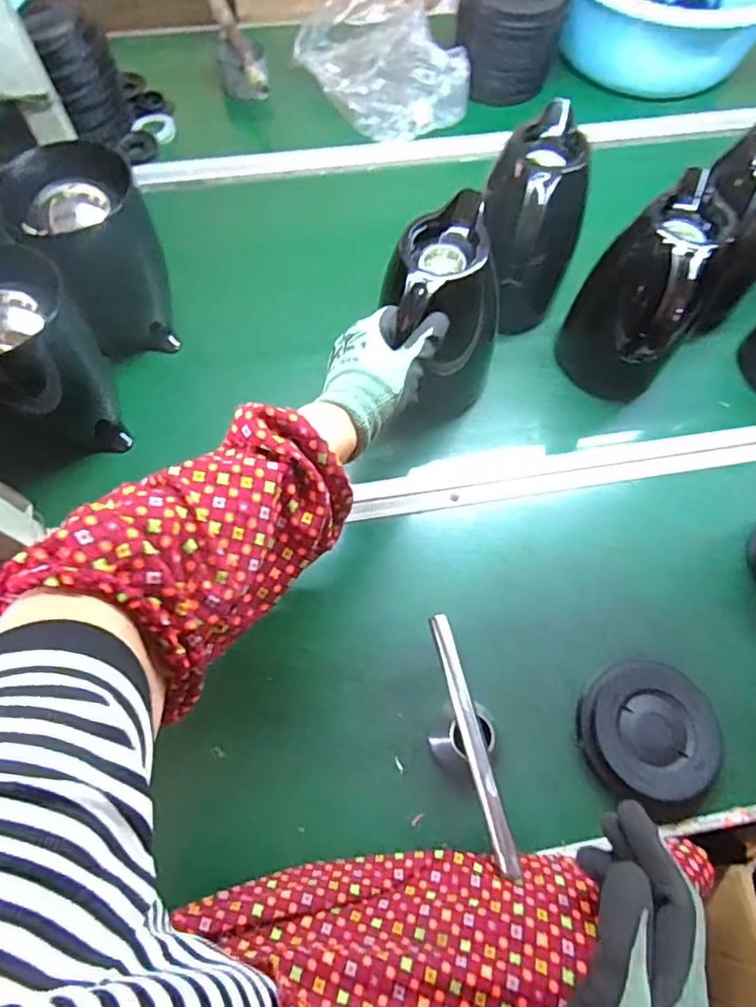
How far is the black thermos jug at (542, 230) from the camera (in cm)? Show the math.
Endpoints: (555, 99), (507, 335)
True size ≈ 26.7 cm
Apparent size = √((555 − 507)² + (335 − 99)²) = 241 px
Focal length ≈ 550 px
Depth = focal length × true size / apparent size = 550 × 26.7 / 241 = 60.9 cm
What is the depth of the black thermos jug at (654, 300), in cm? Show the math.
Endpoints: (708, 171), (565, 375)
True size ≈ 26.6 cm
Apparent size = √((708 − 565)² + (375 − 171)²) = 249 px
Depth = focal length × true size / apparent size = 550 × 26.6 / 249 = 58.8 cm
